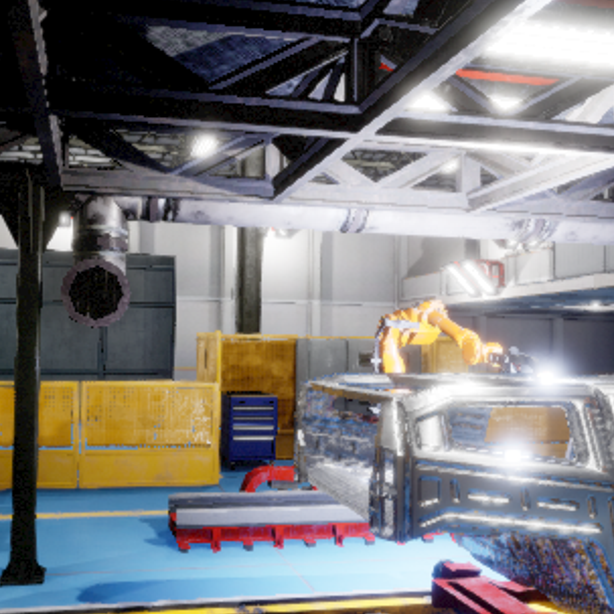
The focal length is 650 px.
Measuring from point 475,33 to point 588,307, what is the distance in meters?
27.6

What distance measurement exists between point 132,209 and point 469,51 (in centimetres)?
365

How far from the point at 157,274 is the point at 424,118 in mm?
14122

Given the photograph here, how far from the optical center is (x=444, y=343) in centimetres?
1143

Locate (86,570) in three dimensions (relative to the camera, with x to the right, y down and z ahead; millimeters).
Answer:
(-1988, 2365, 5491)

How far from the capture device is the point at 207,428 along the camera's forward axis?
30.6 ft

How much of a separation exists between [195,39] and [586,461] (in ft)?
11.9

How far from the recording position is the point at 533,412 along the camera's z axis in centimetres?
1111

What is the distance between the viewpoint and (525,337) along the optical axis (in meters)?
32.7

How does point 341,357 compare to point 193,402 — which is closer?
point 193,402

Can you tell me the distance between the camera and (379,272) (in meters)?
30.5

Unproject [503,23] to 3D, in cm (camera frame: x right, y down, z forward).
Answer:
(78, -117, 290)

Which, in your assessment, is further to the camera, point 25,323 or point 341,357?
point 341,357

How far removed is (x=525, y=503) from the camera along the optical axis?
11.4 feet

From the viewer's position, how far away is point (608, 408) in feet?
12.6

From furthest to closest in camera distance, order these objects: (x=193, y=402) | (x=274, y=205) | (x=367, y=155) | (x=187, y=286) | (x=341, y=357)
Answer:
(x=187, y=286)
(x=367, y=155)
(x=341, y=357)
(x=193, y=402)
(x=274, y=205)

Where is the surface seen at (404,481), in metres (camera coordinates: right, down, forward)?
(0.46, 0.88, 3.33)

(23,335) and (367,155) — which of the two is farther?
(367,155)

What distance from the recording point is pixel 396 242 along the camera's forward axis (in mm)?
30672

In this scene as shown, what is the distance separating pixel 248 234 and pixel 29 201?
7697mm

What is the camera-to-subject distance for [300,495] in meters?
7.47

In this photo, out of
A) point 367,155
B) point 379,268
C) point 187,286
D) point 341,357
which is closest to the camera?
point 341,357

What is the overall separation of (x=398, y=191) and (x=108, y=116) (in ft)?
11.3
